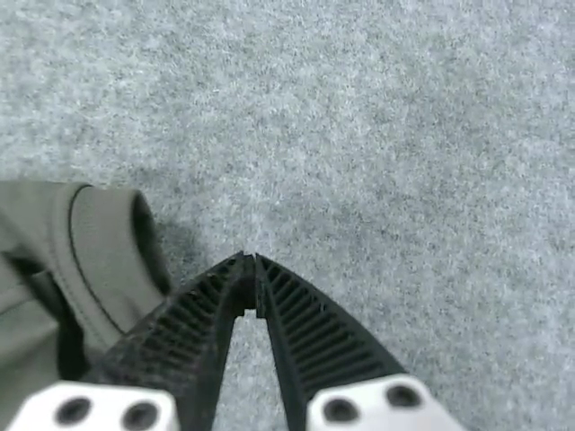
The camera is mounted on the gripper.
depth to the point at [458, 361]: 7in
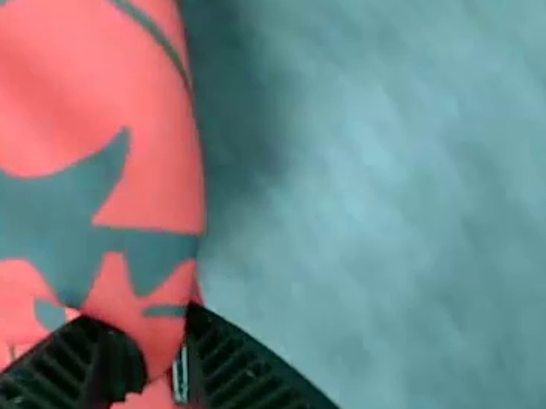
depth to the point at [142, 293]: 5in
